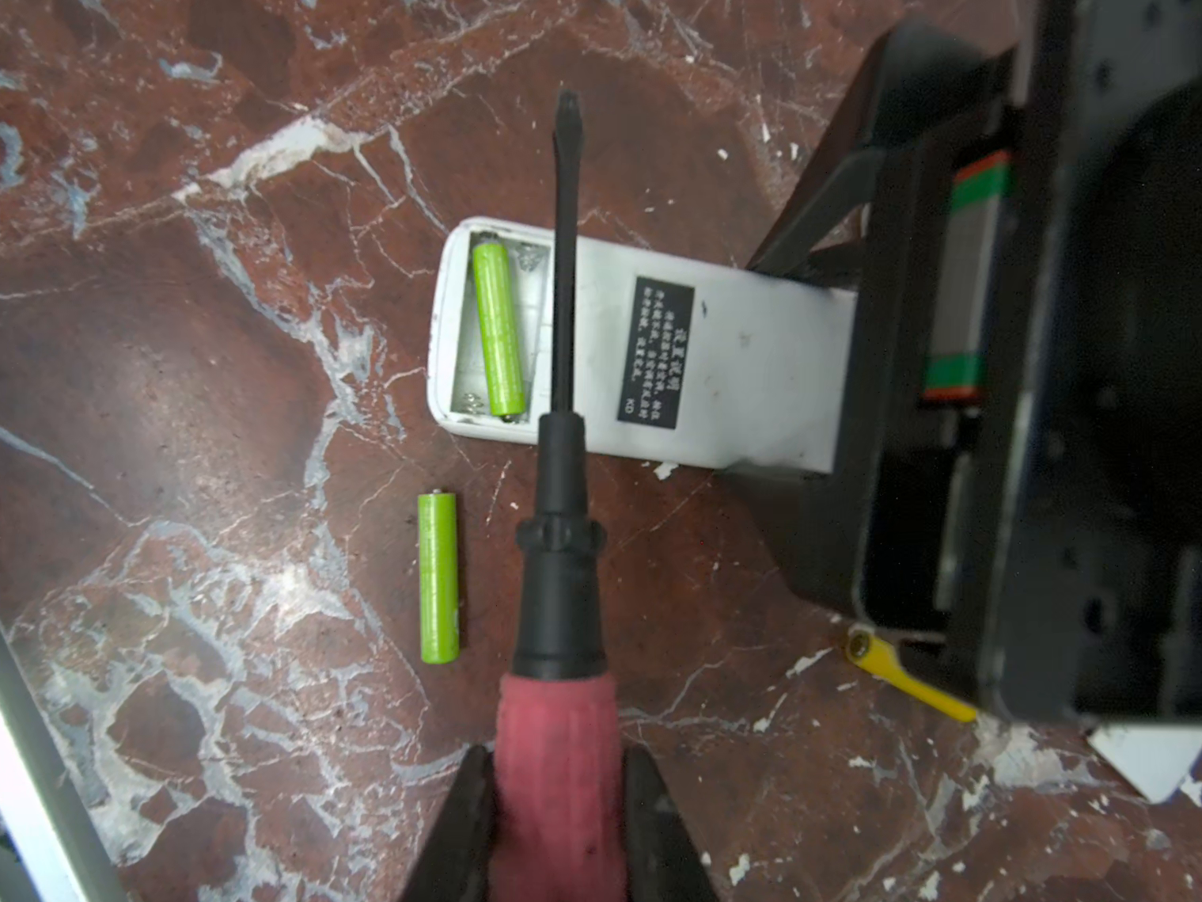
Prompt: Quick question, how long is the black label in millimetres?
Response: 38 mm.

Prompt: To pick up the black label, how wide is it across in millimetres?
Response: 17 mm.

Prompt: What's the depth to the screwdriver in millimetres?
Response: 74 mm.

